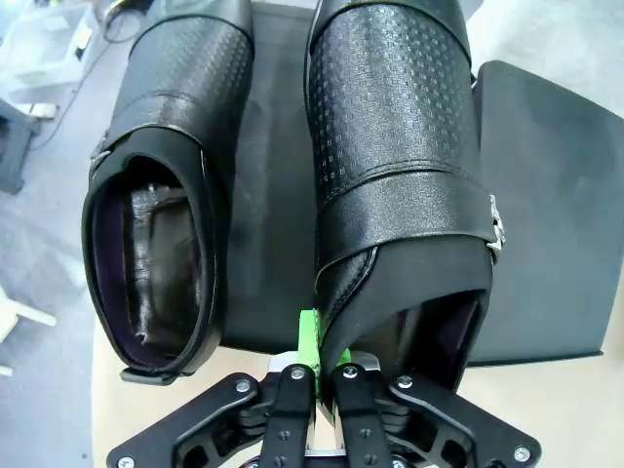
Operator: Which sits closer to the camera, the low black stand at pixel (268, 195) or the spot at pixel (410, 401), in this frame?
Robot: spot at pixel (410, 401)
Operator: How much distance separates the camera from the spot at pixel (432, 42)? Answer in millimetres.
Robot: 113
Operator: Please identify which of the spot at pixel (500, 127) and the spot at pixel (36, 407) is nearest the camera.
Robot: spot at pixel (500, 127)
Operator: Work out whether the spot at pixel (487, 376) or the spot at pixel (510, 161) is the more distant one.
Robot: spot at pixel (487, 376)
